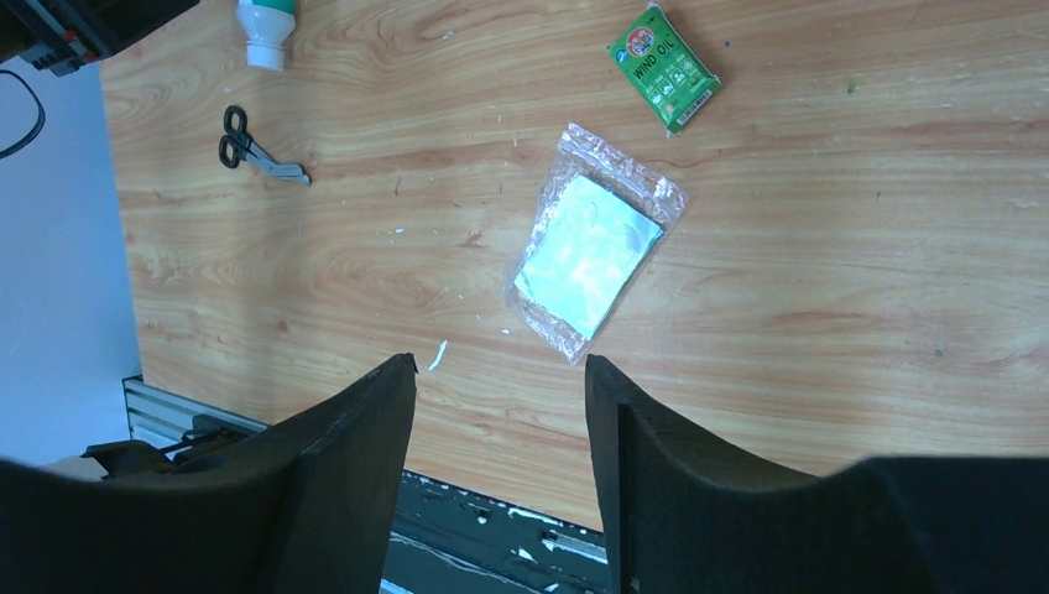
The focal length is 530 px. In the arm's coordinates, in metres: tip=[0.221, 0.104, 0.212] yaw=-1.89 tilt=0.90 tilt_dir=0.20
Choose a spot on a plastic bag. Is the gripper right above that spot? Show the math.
Plastic bag: at (610, 209)
Where the gripper would land: (689, 293)
Offset right in the image ≈ -0.047 m
Offset up in the image ≈ 0.051 m
Image right, in the arm's axes = (cos(yaw), sin(yaw)) = (cos(-1.89), sin(-1.89)) = (-0.314, -0.949)
Image up, in the arm's axes = (-sin(yaw), cos(yaw)) = (0.949, -0.314)
Move = offset right * image right + offset up * image up = -0.047 * (-0.314, -0.949) + 0.051 * (0.949, -0.314) = (0.063, 0.029) m
Target = tip + move = (0.221, 0.104) + (0.063, 0.029) = (0.284, 0.133) m
Length of the move = sqrt(0.063^2 + 0.029^2) = 0.069 m
Lined up (within 0.02 m)? 0.069 >= 0.02, so no
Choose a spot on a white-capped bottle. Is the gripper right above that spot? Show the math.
White-capped bottle: at (275, 25)
Where the gripper would land: (689, 293)
Offset right in the image ≈ -0.340 m
Offset up in the image ≈ 0.209 m
Image right, in the arm's axes = (cos(yaw), sin(yaw)) = (cos(-1.89), sin(-1.89)) = (-0.314, -0.949)
Image up, in the arm's axes = (-sin(yaw), cos(yaw)) = (0.949, -0.314)
Move = offset right * image right + offset up * image up = -0.340 * (-0.314, -0.949) + 0.209 * (0.949, -0.314) = (0.305, 0.257) m
Target = tip + move = (0.221, 0.104) + (0.305, 0.257) = (0.526, 0.361) m
Length of the move = sqrt(0.305^2 + 0.257^2) = 0.399 m
Lined up (within 0.02 m)? 0.399 >= 0.02, so no
